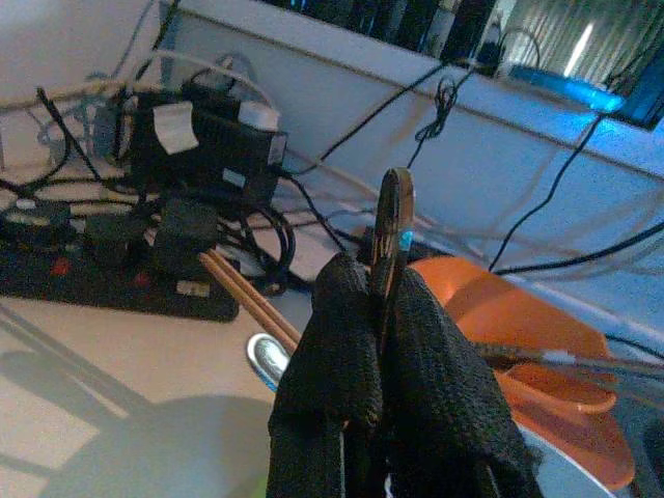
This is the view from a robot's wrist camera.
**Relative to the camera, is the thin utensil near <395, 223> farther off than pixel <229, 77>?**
No

